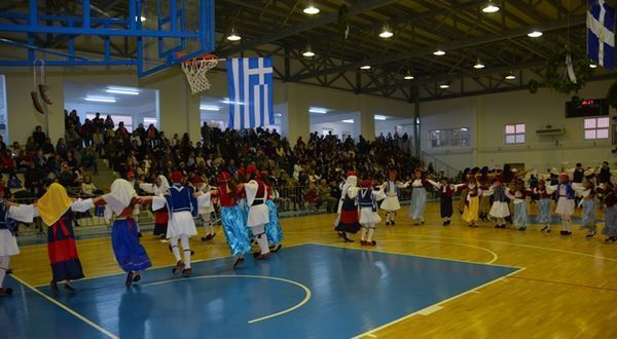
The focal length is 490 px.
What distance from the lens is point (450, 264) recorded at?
9.50 metres

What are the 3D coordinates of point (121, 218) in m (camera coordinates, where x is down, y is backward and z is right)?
(0.81, -8.12, -3.09)

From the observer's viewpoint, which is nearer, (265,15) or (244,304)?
(244,304)

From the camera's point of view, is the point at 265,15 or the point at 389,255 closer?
the point at 389,255

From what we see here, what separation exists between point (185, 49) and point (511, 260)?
797 centimetres

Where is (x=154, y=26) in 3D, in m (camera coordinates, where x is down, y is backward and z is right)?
(-3.00, -10.27, -3.22)

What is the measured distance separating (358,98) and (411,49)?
924 centimetres

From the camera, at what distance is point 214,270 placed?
9320mm

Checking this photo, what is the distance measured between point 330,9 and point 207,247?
1190cm

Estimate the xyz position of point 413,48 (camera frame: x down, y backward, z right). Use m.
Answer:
(-5.84, -23.73, 5.10)

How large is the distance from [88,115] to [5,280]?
2344 cm

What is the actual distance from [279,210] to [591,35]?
1369 centimetres

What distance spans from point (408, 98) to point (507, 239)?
26943 mm

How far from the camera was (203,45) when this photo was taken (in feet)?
30.9

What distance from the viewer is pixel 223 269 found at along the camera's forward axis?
370 inches

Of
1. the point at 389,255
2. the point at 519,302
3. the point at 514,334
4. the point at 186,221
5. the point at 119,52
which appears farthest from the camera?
the point at 119,52

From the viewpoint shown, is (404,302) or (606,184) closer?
(404,302)

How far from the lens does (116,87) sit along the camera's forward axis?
22.2m

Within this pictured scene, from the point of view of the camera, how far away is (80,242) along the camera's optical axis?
13273 millimetres

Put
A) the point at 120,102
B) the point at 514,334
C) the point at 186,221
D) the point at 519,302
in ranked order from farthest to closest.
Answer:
the point at 120,102
the point at 186,221
the point at 519,302
the point at 514,334

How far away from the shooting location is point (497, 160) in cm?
3434

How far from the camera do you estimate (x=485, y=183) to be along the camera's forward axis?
1605cm

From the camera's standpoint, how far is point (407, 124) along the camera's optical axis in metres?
39.4
